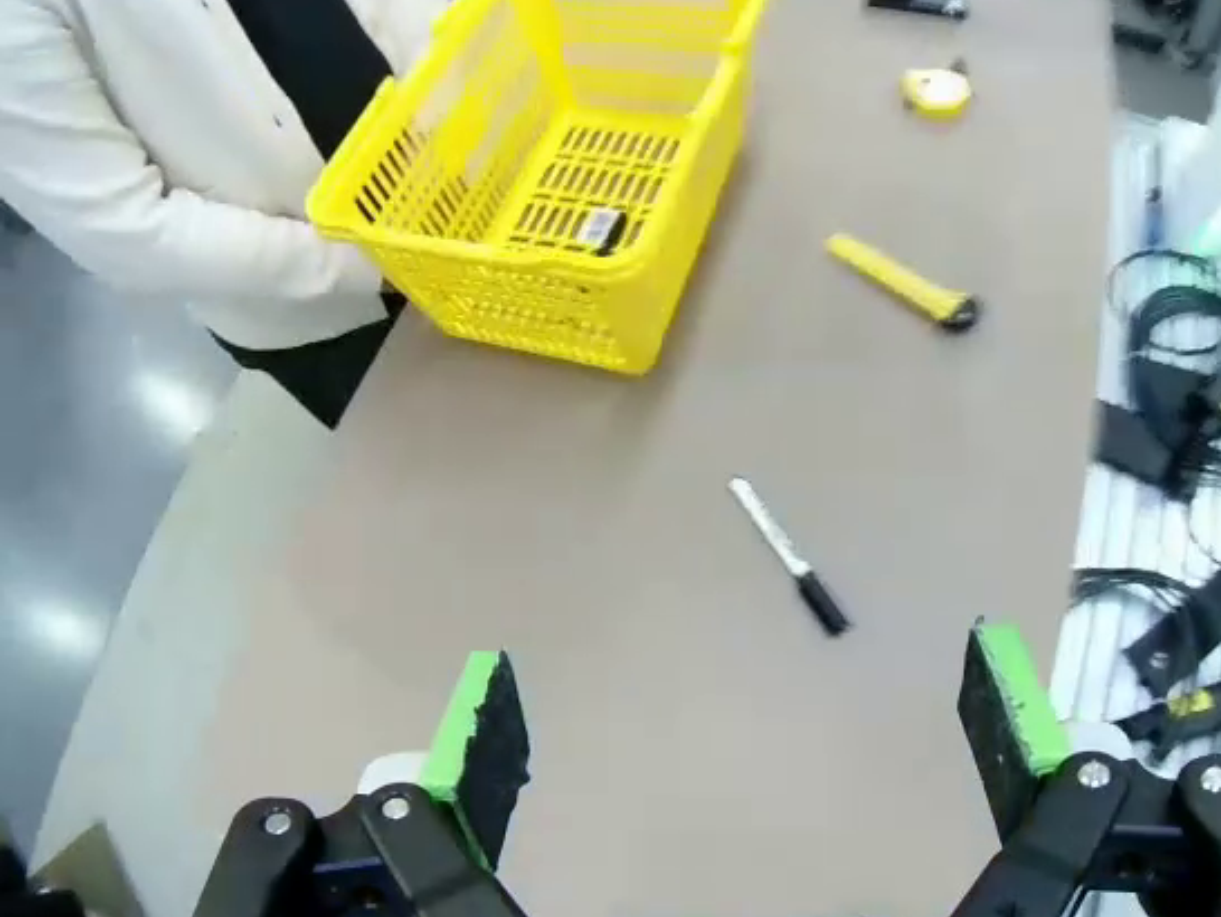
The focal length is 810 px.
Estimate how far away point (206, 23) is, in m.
0.462
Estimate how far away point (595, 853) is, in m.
0.475
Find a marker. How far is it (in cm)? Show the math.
Location: (788, 560)
Opposite edges: (736, 477), (842, 634)
Span in pixels = √((842 − 736)² + (634 − 477)²) = 189 px
Actual span ≈ 13.8 cm
Distance from the camera = focal length × actual span ÷ span in pixels = 810 × 13.8 ÷ 189 = 59.1 cm
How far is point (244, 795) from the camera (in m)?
0.496
